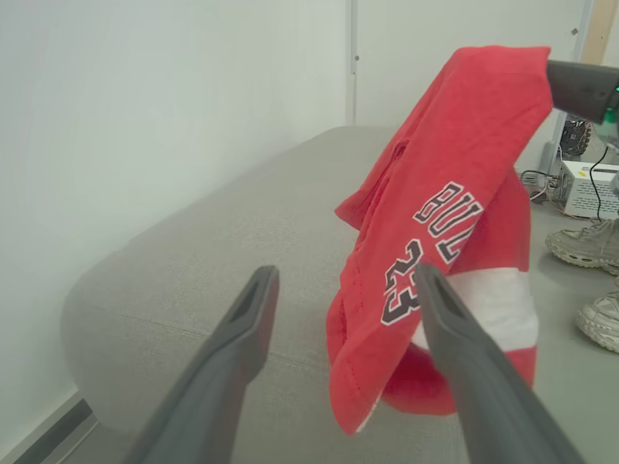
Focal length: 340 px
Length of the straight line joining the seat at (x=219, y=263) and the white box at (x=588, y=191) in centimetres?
Around 127.7cm.
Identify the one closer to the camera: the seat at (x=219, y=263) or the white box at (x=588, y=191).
The nearer one is the seat.
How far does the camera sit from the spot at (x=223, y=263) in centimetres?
The camera is 45.6cm from the spot at (x=223, y=263).
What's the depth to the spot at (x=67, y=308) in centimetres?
Approximately 48.1cm.
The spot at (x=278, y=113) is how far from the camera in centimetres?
The depth is 116.1cm.
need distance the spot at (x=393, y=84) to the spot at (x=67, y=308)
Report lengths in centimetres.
Just about 141.5cm.
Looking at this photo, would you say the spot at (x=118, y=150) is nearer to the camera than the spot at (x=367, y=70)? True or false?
True
